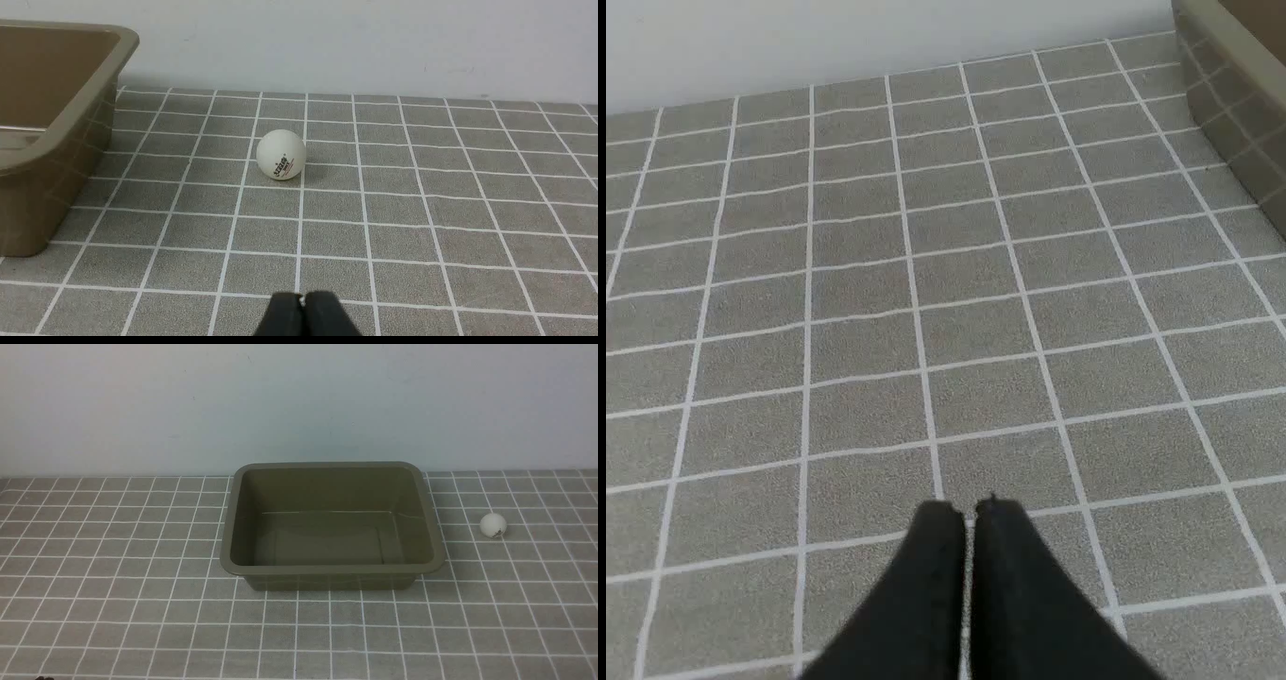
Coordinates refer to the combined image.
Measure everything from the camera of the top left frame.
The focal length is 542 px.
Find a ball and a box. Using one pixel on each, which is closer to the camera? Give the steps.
Ball: at (281, 154), depth ≈ 43.8 cm
Box: at (40, 151), depth ≈ 30.3 cm
Compare the depths: 30.3 < 43.8
Closer: box
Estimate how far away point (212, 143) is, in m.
0.497
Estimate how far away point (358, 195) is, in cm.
44.2
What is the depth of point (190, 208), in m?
0.420
